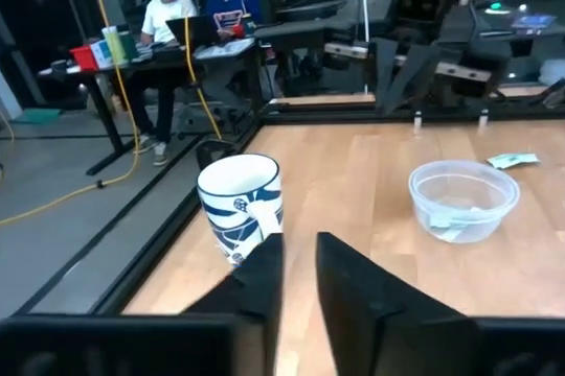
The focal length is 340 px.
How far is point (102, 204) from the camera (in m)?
2.329
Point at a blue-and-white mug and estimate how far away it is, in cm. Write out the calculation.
Position in the image: (240, 179)
Endpoints: (209, 220), (281, 189)
Apparent span = sqrt((281 - 209)^2 + (220 - 189)^2) = 78 px
Physical span ≈ 7.8 cm
Depth = focal length * physical span / apparent span = 340 * 7.8 / 78 = 34.0 cm
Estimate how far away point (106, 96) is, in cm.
325.8
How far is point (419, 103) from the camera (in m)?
0.643
